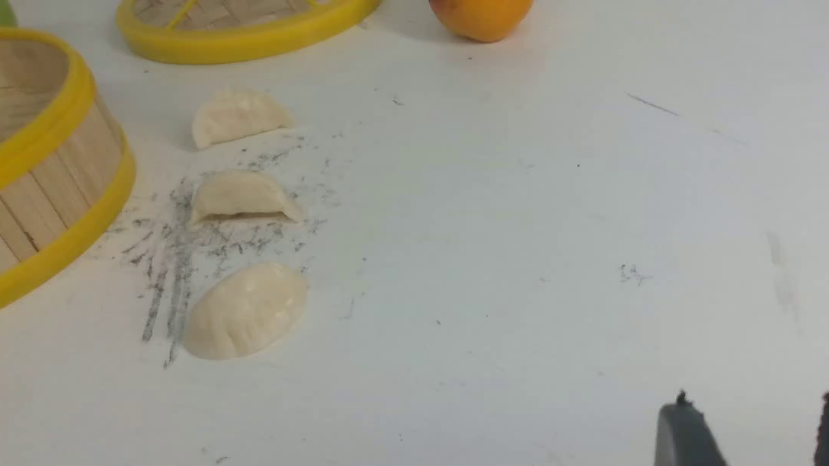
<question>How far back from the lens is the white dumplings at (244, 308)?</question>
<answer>29.2 centimetres</answer>
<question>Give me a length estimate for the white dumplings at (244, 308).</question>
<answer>5.6 centimetres</answer>
